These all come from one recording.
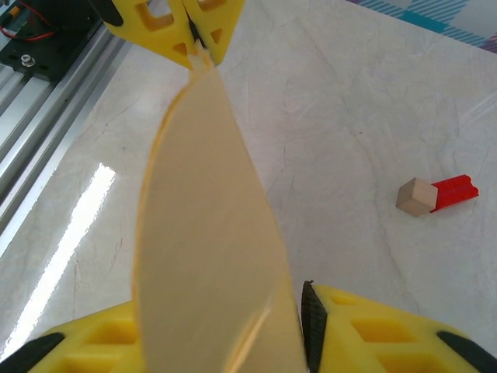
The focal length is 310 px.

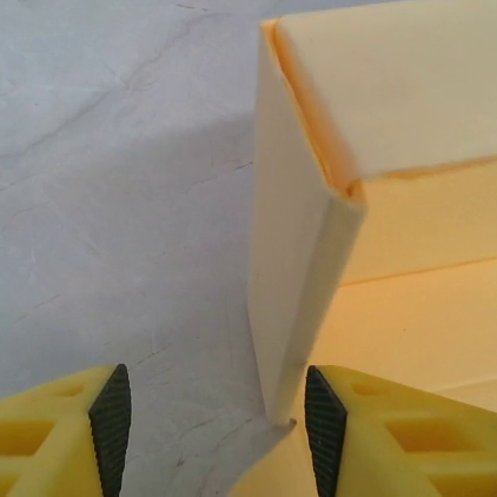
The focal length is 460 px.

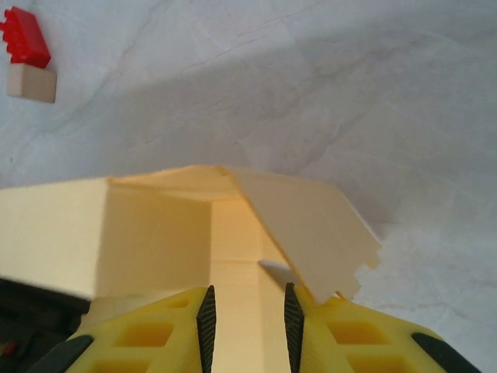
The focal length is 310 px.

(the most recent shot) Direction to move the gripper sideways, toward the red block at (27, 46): left.
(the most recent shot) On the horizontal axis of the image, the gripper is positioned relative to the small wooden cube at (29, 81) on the right.
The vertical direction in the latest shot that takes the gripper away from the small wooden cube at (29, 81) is down.
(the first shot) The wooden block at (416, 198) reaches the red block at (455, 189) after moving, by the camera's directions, 6.4cm to the right, 0.9cm up and 2.6cm forward.
